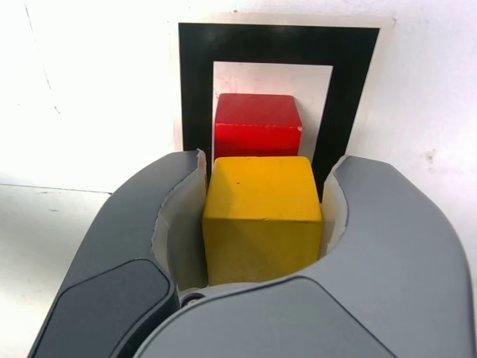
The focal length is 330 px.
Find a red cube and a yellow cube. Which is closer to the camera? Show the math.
Red cube: at (255, 124), depth ≈ 14.9 cm
Yellow cube: at (261, 217), depth ≈ 10.9 cm
Comparison: 10.9 < 14.9
Answer: yellow cube
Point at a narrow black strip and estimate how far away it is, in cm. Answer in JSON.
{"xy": [345, 49], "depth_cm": 16.1}
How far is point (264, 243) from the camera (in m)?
0.114
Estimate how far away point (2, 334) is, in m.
0.366
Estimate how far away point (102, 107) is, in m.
0.194
